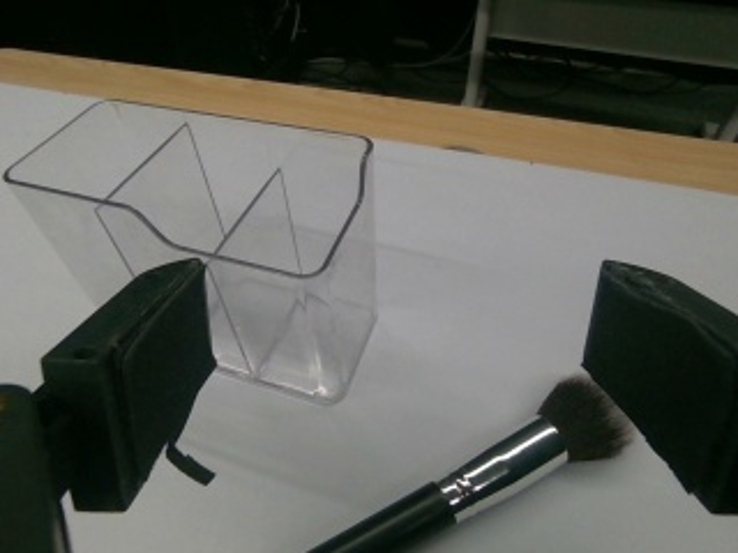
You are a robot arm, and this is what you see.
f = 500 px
How much extra distance from the camera does the brush at (483, 468) have compared with point (77, 441) in cm? Return JSON.
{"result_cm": 12.0}
